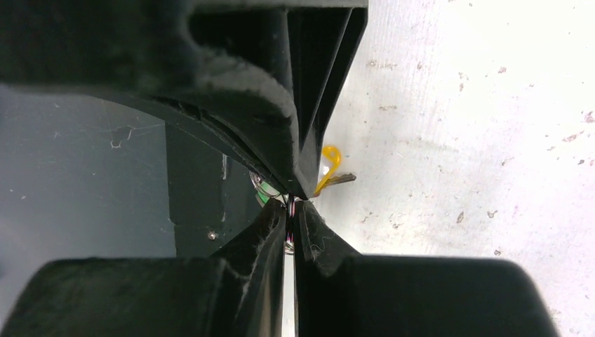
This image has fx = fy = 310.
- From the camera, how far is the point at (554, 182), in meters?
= 0.232
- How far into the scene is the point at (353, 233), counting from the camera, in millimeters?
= 294
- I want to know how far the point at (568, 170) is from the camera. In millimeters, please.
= 227
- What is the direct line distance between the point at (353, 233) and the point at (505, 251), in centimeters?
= 12.9
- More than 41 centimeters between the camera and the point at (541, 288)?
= no
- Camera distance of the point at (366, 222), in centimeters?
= 28.7
